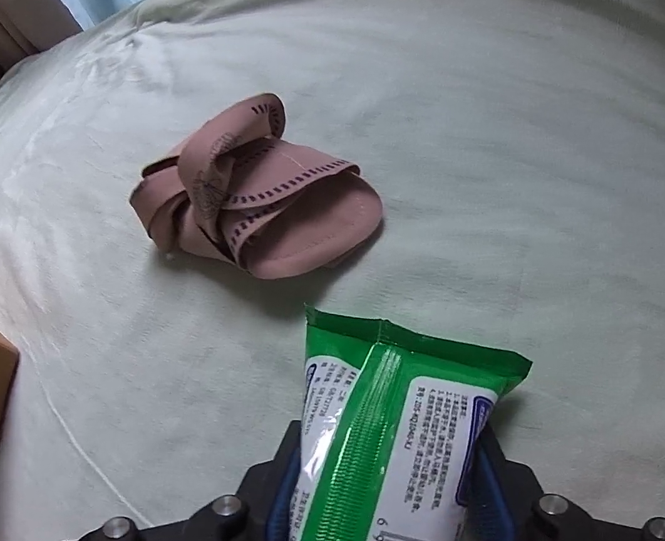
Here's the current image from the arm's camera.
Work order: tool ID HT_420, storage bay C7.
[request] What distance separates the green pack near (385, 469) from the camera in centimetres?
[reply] 9
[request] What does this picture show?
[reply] A gripper holds a packet with printed labels over a pale cloth surface, with a bundled-up strip of material lying nearby.
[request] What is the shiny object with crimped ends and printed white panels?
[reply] A sealed plastic packet
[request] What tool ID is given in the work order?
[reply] The tool ID is HT_420.
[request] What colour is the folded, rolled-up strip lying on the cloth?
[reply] It is a dusty pink-brown colour.
